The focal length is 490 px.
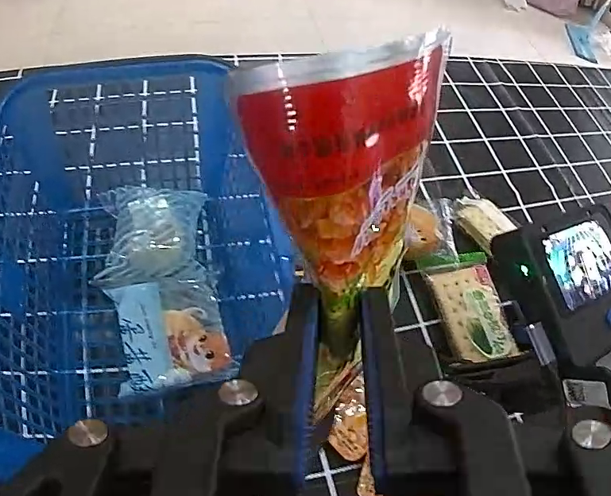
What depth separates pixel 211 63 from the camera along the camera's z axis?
309 millimetres

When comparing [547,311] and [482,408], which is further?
[547,311]

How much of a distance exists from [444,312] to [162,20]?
1.231m

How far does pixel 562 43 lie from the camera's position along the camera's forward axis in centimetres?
152.6

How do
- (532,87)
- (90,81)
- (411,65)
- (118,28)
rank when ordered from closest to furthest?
(411,65) → (90,81) → (532,87) → (118,28)

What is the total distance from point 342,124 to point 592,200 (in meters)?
0.499

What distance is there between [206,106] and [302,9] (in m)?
1.206

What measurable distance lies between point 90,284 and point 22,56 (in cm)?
110.2

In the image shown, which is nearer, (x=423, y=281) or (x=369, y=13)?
(x=423, y=281)

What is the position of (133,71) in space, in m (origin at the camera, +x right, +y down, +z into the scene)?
(-0.119, -0.116, 0.299)

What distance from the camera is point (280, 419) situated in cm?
8.1

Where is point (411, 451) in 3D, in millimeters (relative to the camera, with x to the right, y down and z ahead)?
(17, 35, 76)

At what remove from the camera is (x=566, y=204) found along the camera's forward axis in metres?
0.470

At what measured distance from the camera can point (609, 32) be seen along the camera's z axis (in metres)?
1.598

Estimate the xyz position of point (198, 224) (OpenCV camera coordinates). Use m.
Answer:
(-0.086, -0.017, 0.385)

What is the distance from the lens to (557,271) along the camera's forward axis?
23.3 centimetres

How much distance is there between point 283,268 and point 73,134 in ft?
0.833

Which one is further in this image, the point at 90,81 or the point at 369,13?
the point at 369,13

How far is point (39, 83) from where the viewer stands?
283mm

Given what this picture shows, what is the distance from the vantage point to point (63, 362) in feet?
1.047

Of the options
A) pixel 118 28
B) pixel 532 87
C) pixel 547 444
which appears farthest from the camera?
pixel 118 28

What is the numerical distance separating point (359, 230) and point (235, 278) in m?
0.265

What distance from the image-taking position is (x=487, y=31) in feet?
4.798
